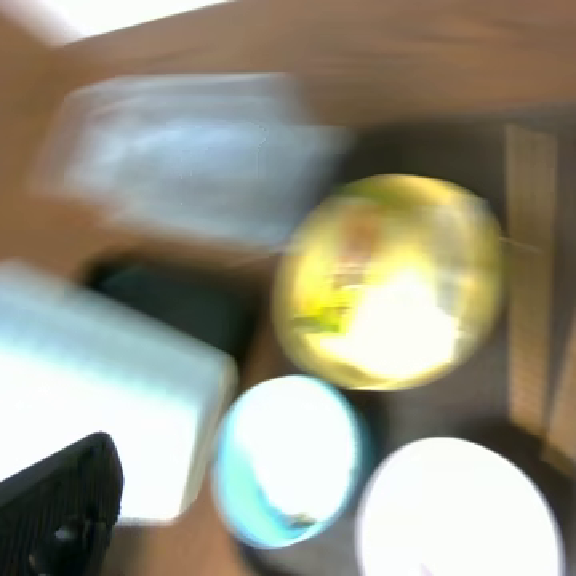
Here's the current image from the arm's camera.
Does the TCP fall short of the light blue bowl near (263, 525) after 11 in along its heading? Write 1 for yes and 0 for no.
0

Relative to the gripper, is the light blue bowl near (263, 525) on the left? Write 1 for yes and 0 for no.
1

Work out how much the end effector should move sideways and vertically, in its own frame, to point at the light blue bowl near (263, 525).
3.2 in to the left, 10.3 in down

